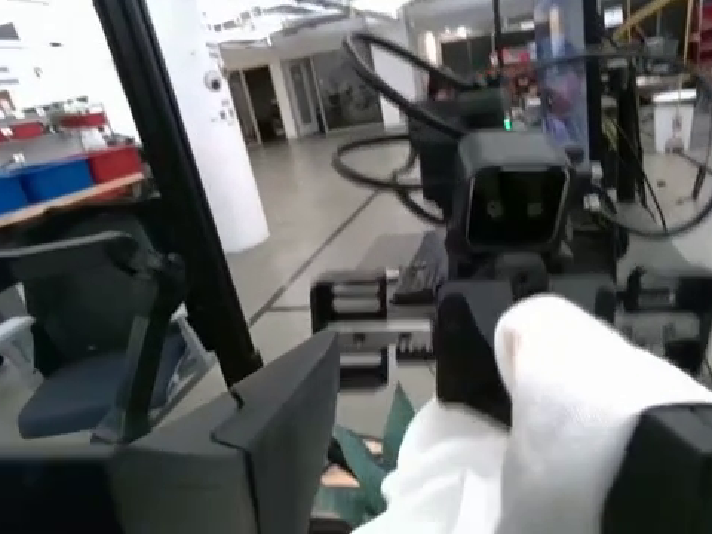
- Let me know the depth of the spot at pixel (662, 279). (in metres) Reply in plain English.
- Approximately 0.21 m.
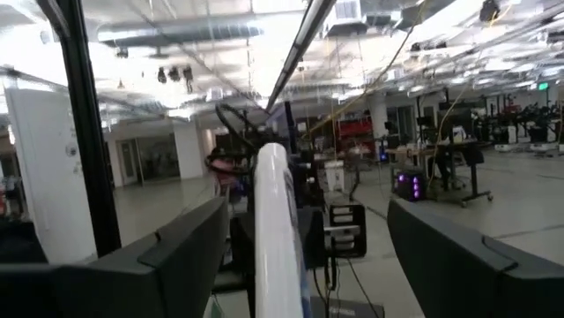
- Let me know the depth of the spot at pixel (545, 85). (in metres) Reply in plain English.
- Approximately 5.56 m.
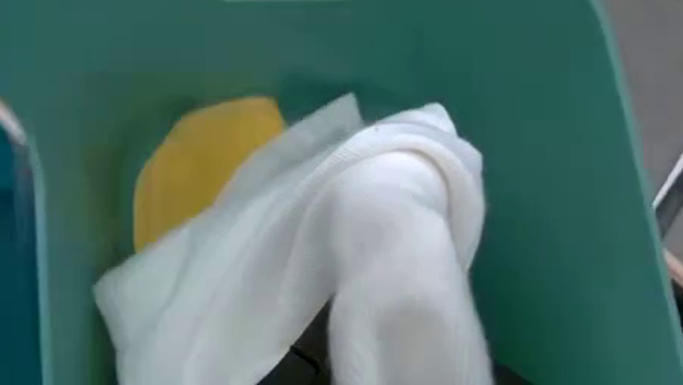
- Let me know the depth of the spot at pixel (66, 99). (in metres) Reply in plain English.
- Approximately 0.17 m.
